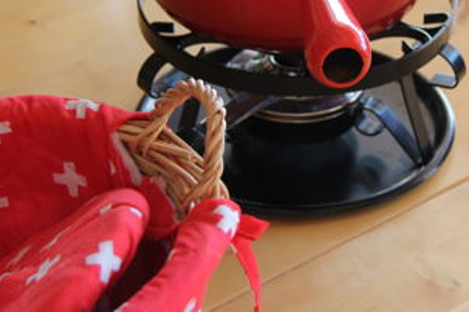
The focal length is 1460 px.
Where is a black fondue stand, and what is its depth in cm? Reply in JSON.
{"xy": [311, 116], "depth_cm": 109.4}
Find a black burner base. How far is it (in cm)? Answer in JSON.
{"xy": [338, 155], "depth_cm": 108.0}
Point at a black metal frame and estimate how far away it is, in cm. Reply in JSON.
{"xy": [304, 85], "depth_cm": 98.7}
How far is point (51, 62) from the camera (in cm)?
118.8
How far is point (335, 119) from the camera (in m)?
1.107
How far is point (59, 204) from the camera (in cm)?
97.8
